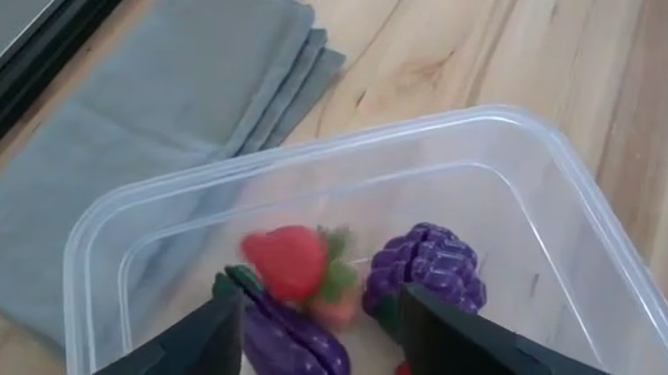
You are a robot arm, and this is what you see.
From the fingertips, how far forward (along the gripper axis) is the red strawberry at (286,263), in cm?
About 6.8 cm along the axis.
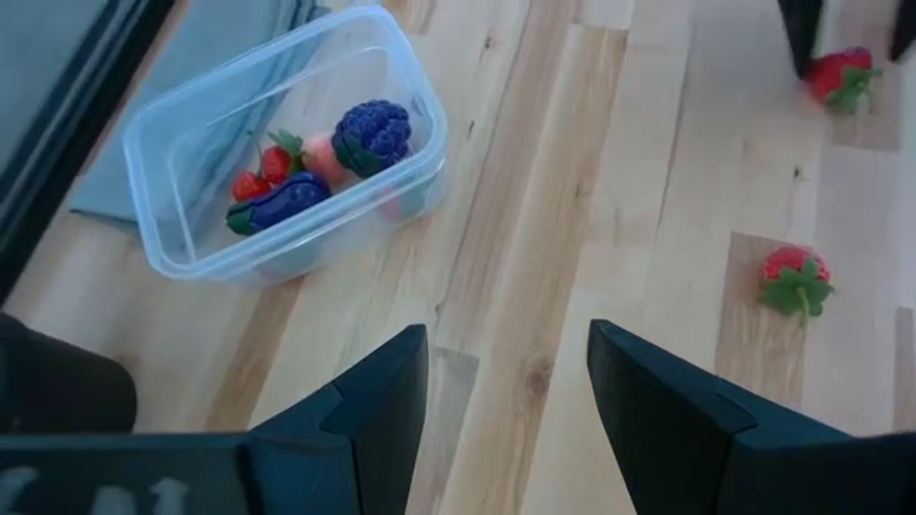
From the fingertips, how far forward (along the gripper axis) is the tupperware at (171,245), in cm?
About 14.3 cm along the axis.
